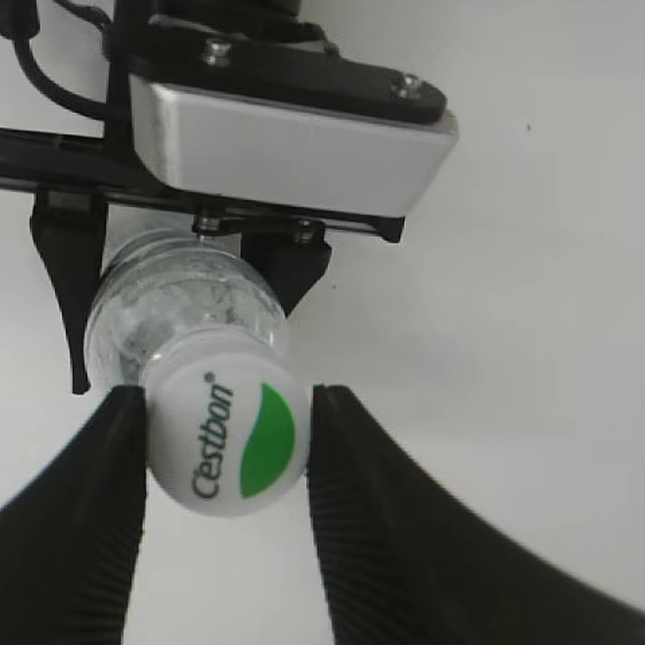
horizontal and vertical fingertip correction for the cap located at (230, 433) = 0.00 m to the left, 0.01 m up
the cap located at (230, 433) camera distance = 0.10 m
